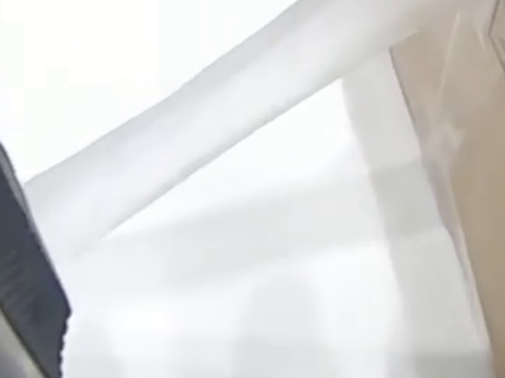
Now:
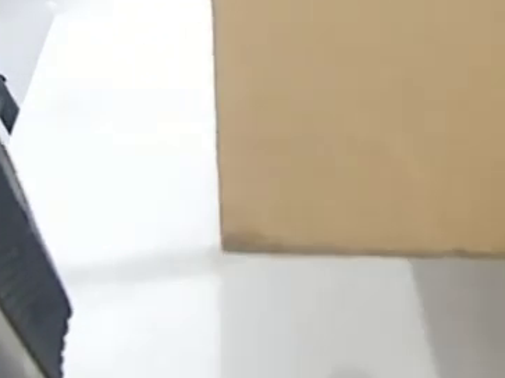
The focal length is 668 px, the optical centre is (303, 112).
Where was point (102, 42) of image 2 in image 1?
out of view
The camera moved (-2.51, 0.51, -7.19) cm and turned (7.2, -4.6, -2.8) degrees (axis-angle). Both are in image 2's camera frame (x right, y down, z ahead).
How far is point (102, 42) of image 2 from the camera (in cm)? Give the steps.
Match in image 1: out of view, so can't triangulate
Depth ≈ 45.0 cm
